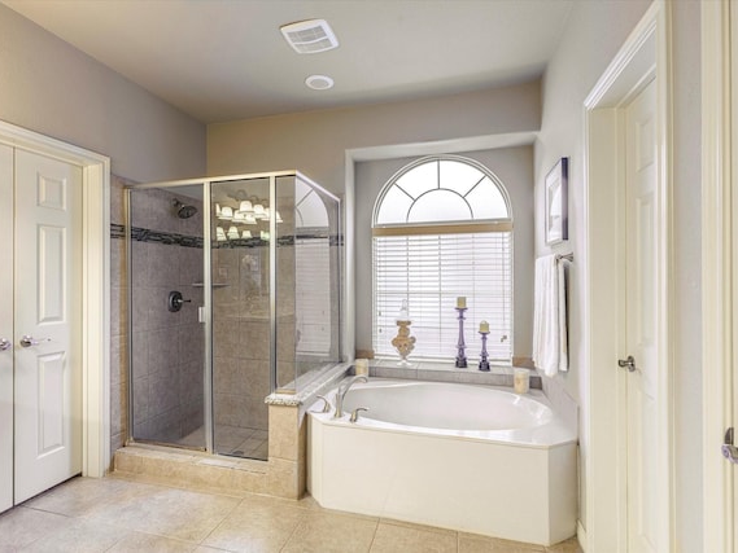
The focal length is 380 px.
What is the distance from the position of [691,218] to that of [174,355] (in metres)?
3.07

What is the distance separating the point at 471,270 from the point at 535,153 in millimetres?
1021

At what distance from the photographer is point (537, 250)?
294 cm

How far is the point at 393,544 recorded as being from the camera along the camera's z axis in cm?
185

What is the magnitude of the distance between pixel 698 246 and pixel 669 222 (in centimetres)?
14

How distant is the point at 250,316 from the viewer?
2.66 m

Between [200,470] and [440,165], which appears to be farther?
[440,165]

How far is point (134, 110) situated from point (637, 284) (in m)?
3.23

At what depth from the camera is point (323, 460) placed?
2.19 metres

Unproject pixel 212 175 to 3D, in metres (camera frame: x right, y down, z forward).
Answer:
(-1.43, -0.92, 3.43)

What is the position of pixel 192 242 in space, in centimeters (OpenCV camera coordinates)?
(-130, -25, 276)

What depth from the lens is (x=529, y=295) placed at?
3090 millimetres

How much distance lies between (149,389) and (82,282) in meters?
0.90

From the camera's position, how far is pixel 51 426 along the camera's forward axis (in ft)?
7.29

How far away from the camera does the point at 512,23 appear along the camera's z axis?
2135 millimetres

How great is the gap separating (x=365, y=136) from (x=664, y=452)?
8.84ft

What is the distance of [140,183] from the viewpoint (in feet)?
8.92

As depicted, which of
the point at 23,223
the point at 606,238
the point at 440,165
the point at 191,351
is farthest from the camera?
the point at 440,165

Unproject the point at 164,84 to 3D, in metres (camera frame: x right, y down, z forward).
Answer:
(-1.48, -1.39, 2.71)

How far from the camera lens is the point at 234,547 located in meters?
1.80

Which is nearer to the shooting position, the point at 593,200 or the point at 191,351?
the point at 593,200

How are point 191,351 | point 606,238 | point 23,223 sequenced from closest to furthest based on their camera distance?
point 606,238 → point 23,223 → point 191,351

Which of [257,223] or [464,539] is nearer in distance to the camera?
[464,539]
